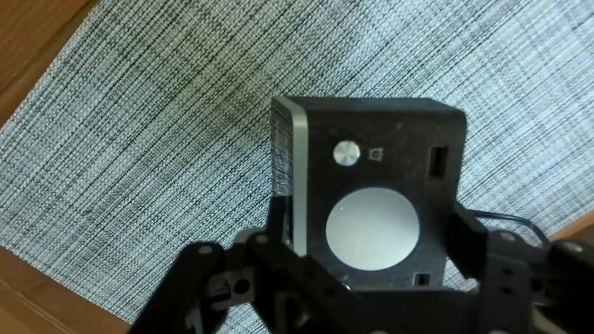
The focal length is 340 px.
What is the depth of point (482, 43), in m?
0.21
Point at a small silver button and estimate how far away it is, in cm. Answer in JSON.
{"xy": [346, 152], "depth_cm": 13.6}
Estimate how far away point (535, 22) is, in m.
0.21
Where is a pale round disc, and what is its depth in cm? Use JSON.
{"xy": [373, 228], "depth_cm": 14.4}
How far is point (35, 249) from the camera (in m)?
0.26
